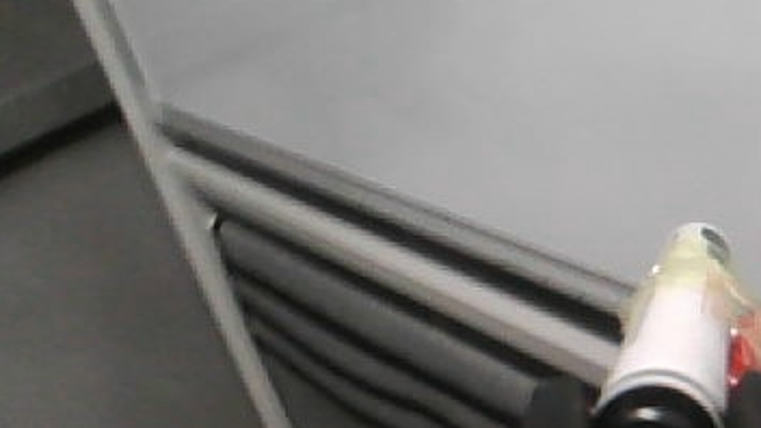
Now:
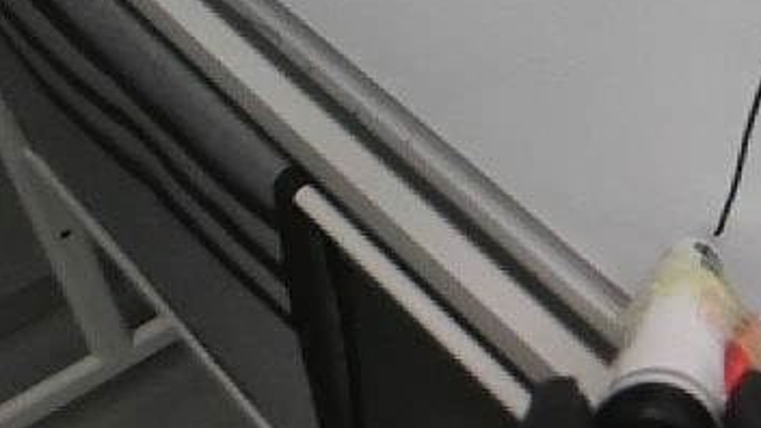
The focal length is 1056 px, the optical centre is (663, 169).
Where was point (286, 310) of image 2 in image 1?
out of view
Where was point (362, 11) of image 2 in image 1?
[569, 221]
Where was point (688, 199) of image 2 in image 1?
out of view
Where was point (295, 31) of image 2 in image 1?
[529, 258]
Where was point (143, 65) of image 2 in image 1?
[425, 345]
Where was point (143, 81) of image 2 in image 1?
[427, 357]
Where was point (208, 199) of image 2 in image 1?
out of view
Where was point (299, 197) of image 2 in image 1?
hidden
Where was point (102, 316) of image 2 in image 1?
out of view
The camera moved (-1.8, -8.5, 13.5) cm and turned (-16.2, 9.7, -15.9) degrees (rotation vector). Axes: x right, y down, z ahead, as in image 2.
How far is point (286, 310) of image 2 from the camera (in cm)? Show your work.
In image 1: out of view, so can't triangulate
Depth ~ 50.5 cm
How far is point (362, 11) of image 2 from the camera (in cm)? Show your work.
In image 1: (569, 221)
Lens distortion: small
With the camera's turn undone = (569, 221) rotated by (16.2, -9.7, 15.9) degrees = (411, -138)
Parallax in y = -138 - 11 = -149 px
Pixels from centre = -138 - 169 = -307 px
Depth = (focal length * move down - pixels from centre * move ahead) / parallax = (1056 * (-8.5) - (-307) * 13.5) / (-149) = (-8976 - (-4144.5)) / (-149) = -4831.5 / (-149) = 32.4 cm
